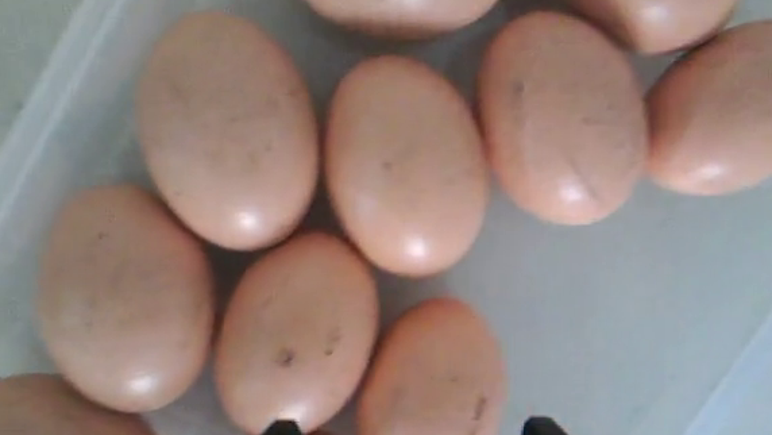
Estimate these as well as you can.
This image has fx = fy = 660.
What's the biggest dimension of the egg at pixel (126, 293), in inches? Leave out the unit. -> 2.2
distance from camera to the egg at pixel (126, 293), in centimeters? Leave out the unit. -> 15.6
